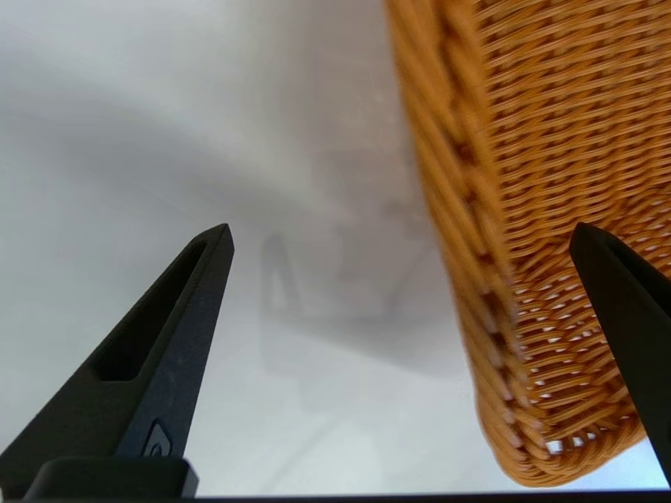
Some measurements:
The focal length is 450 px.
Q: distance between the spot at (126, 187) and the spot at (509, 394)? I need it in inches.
5 inches

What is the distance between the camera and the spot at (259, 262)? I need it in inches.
7 inches

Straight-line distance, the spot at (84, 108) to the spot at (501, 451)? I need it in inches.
7 inches

